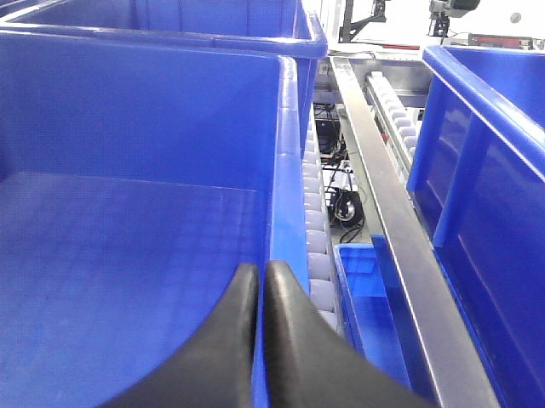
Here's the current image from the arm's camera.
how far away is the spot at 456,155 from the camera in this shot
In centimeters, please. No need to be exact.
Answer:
39
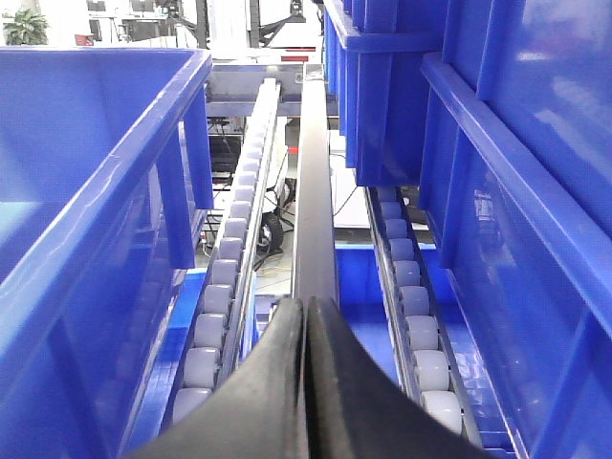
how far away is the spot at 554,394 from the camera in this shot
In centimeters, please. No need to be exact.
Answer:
23
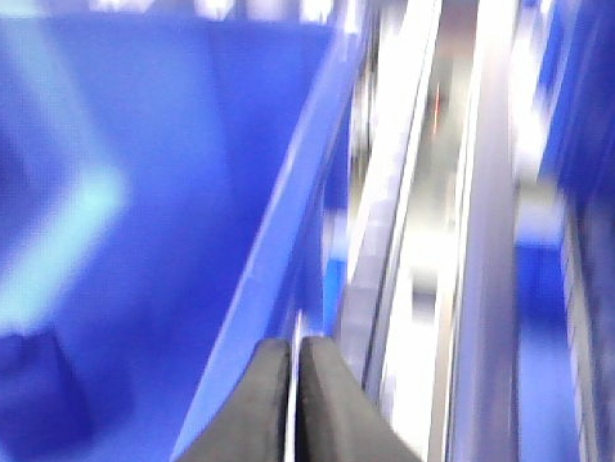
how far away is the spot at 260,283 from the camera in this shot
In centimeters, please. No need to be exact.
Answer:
26
